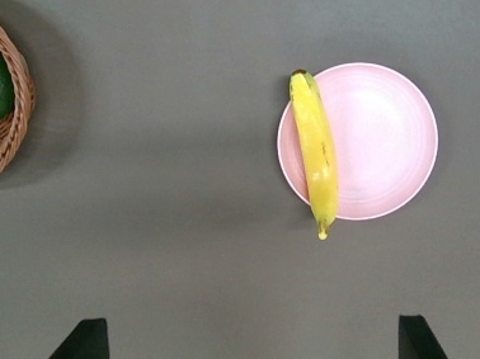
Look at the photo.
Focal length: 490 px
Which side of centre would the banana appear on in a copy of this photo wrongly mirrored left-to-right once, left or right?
left

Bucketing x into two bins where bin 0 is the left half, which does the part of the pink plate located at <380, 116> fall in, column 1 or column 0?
column 1

